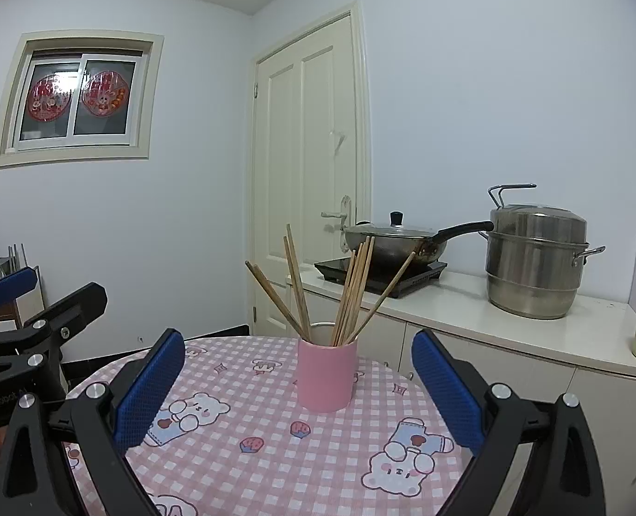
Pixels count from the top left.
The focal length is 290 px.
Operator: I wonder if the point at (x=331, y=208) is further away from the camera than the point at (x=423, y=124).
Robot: Yes
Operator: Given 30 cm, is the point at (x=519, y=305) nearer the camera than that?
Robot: No
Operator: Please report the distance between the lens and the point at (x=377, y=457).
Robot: 26.8 cm
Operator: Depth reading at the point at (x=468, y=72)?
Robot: 77.8 cm
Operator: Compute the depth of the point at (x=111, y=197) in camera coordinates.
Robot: 126.3 cm
